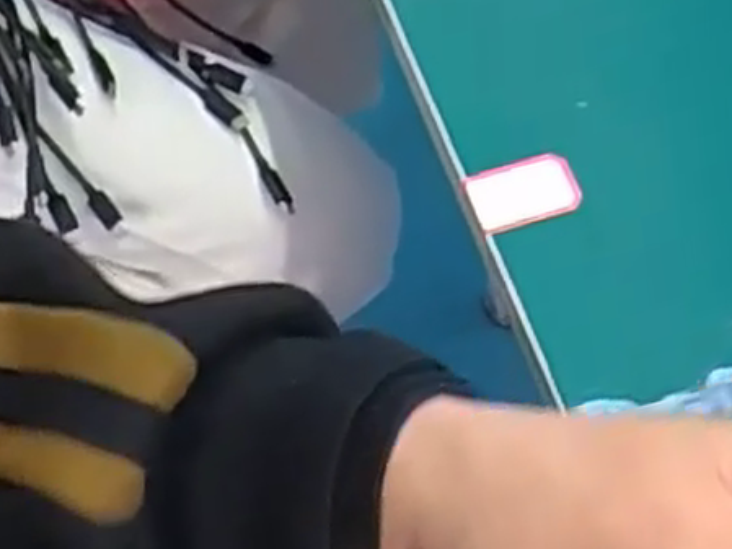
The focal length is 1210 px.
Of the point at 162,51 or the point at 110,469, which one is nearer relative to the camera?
the point at 110,469

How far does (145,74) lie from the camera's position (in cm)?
65.1

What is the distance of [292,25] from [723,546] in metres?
0.750

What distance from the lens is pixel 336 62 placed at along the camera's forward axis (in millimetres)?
895

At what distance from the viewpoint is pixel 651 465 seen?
0.639ft

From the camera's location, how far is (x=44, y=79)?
628 millimetres

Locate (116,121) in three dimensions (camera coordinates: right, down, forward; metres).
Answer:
(-0.126, -0.078, 0.630)

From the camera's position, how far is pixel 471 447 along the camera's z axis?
216 millimetres

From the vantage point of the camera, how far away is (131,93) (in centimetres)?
64.3

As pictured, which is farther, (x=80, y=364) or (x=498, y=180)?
(x=498, y=180)

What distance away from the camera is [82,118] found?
622 mm

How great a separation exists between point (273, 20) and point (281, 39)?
1.5 centimetres

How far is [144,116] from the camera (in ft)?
2.084

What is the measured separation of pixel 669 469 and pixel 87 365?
11.3 centimetres

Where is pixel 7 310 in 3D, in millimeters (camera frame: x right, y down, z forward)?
(-77, 8, 266)

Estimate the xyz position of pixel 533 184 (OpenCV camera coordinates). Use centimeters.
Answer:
(5.5, -2.9, 39.6)

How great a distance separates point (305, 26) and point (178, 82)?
0.259 m

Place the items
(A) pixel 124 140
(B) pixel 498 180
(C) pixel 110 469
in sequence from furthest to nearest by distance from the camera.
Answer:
(A) pixel 124 140, (B) pixel 498 180, (C) pixel 110 469

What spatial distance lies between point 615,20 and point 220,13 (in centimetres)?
44.5

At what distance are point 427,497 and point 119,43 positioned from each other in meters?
0.501

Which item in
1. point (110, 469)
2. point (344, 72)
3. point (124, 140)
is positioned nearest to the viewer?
point (110, 469)

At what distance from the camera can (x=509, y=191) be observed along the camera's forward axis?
397mm
